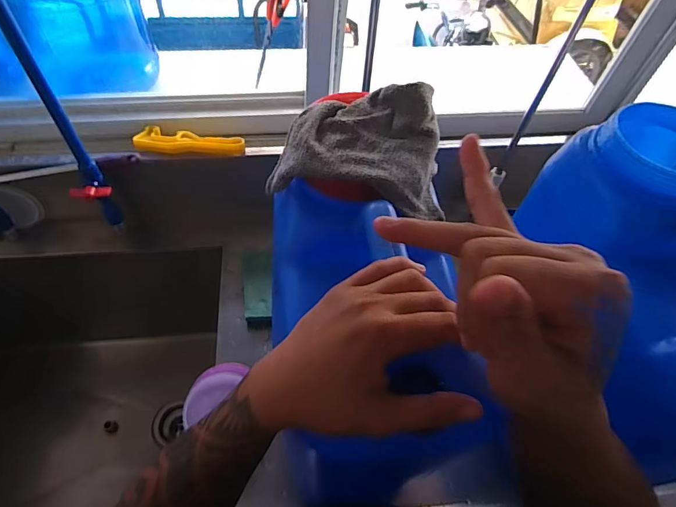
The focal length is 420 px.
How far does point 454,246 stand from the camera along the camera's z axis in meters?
0.197

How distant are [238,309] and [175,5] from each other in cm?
220.8

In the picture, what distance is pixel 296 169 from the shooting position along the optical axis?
37.4 cm

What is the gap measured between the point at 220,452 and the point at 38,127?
31.34 inches

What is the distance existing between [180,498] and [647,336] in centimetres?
41.4

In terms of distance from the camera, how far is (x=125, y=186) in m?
0.830

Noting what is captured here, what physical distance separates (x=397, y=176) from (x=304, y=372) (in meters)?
0.184

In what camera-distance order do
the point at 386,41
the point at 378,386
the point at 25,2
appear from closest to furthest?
the point at 378,386 < the point at 25,2 < the point at 386,41

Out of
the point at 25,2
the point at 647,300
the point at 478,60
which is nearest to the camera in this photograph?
the point at 647,300

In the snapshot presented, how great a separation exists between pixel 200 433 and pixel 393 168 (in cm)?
26.1

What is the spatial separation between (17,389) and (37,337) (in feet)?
0.416

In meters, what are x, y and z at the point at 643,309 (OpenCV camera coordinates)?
(0.278, 0.051, 0.401)

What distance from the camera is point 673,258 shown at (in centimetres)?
40.9

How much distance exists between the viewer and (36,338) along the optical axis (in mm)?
1011

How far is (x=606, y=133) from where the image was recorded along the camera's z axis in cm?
44.2

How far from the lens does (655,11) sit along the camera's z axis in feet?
2.285

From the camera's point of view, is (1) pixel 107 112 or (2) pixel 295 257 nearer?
(2) pixel 295 257

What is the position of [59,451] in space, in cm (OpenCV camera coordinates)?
(-73.6, 52.4, 108.4)

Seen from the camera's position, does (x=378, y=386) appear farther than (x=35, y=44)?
No

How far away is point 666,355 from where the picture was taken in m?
0.371

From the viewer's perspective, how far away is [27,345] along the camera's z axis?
39.22 inches

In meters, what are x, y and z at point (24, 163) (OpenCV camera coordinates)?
(-0.541, -0.155, 0.705)
